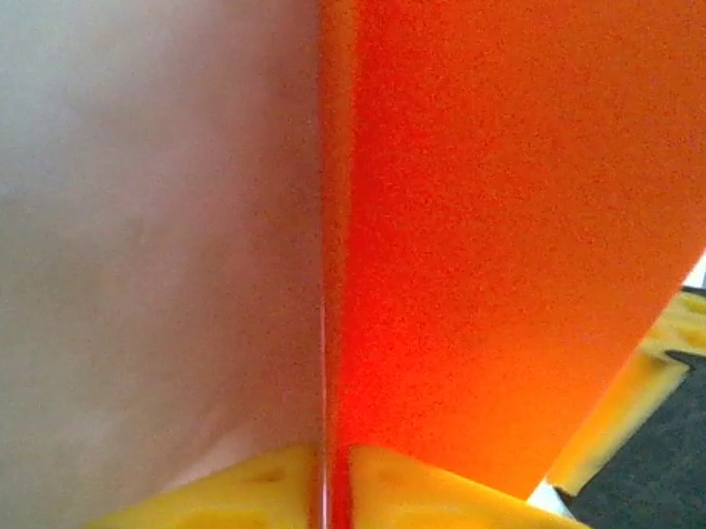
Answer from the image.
estimated depth of the surface at [231, 140]: 4 inches
the surface at [77, 63] depth: 3 inches
farther from viewpoint the surface at [674, 331] vs the surface at [85, 375]: The surface at [674, 331]
the surface at [211, 216] depth (from camera): 4 inches
the surface at [77, 63] / the surface at [674, 331] distance: 5 inches
the surface at [196, 146] camera range: 3 inches
distance from camera to the surface at [545, 222]: 3 inches
